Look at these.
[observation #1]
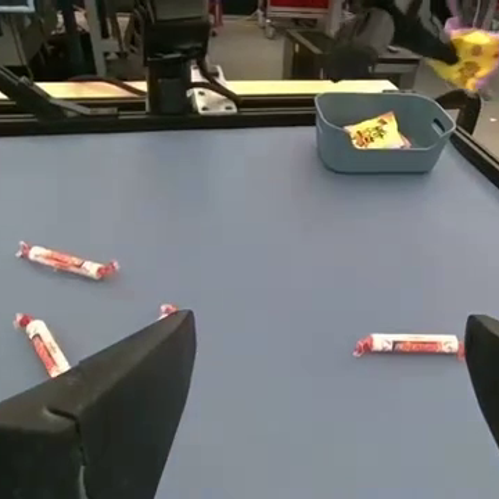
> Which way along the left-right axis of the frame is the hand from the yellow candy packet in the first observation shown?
left
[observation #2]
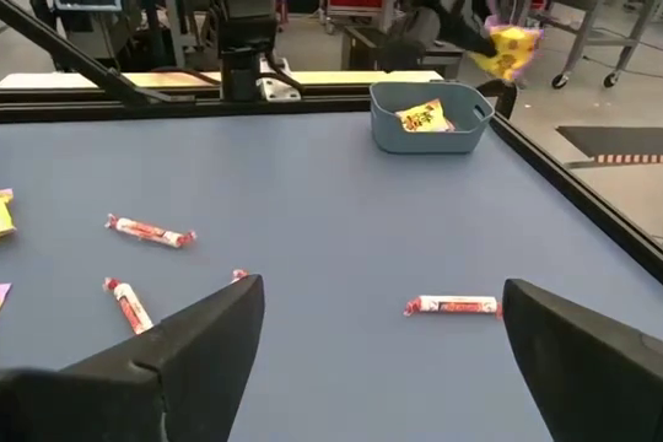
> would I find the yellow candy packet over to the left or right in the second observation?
right
